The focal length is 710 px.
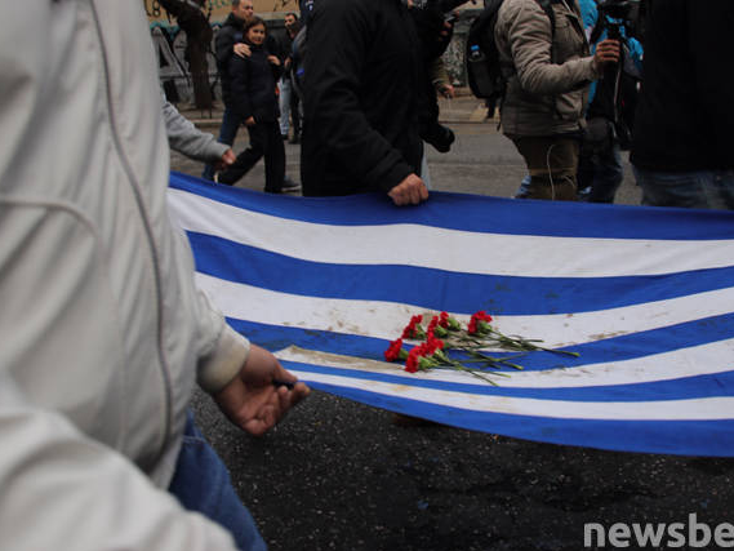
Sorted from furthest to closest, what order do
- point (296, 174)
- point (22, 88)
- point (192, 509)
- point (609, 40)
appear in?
point (296, 174) → point (609, 40) → point (192, 509) → point (22, 88)

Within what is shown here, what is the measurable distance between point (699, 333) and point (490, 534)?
98cm

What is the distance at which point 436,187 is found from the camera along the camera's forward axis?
299 inches

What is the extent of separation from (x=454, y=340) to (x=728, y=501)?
43.2 inches

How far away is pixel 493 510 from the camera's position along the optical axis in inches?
97.3

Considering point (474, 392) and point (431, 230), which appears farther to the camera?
point (431, 230)

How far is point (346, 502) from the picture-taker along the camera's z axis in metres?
2.55

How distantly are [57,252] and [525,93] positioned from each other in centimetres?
362

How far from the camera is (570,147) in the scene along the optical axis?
4.06 m

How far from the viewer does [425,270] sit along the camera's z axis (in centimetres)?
296

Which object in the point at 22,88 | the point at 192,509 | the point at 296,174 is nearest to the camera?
the point at 22,88

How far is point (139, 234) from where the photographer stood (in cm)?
91

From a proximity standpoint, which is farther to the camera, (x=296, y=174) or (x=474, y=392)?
(x=296, y=174)

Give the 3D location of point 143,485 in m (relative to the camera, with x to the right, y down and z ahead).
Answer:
(-0.17, 0.16, 0.56)

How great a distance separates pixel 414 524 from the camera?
2410 mm

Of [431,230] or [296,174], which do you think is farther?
[296,174]

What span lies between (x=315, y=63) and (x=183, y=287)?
2.13 m

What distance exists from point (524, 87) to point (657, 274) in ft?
4.80

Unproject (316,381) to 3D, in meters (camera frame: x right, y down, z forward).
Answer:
(-0.15, 0.31, 2.10)

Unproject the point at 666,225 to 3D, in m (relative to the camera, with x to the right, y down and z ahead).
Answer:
(1.21, -0.20, 2.87)

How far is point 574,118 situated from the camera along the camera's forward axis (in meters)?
3.98

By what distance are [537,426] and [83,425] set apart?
1.28 meters

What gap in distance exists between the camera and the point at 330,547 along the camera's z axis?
233cm
